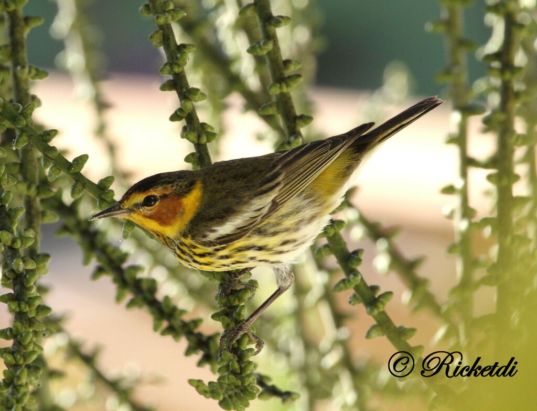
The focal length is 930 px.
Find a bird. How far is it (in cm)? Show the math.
Location: (255, 206)
Endpoints: (92, 220), (441, 101)
Span in pixels = √((441 - 92)² + (220 - 101)²) = 369 px
True span ≈ 12.5 cm
Distance = focal length × true span / span in pixels = 930 × 12.5 / 369 = 31.5 cm
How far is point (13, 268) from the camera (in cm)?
22.5
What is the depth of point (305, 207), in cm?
32.6
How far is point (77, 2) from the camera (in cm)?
32.6
